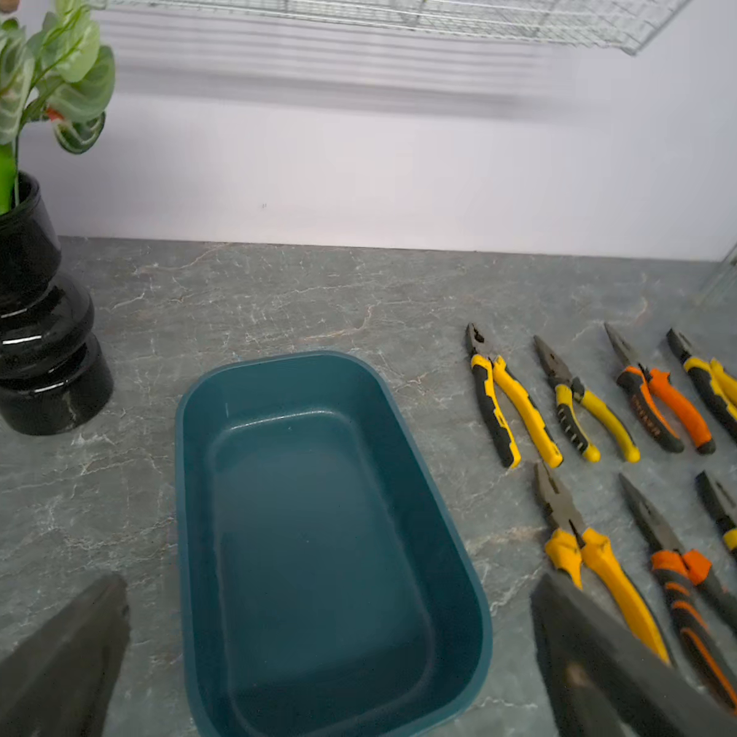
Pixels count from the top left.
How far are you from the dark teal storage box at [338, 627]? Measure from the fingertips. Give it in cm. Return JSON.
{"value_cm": 21.6}
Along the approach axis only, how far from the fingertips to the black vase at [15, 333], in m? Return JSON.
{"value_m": 0.216}
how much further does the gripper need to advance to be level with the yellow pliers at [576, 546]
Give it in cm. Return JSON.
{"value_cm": 15.9}
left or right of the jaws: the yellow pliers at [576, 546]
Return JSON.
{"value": "right"}
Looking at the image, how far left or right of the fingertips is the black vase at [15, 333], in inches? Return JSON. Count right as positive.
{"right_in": -8.8}
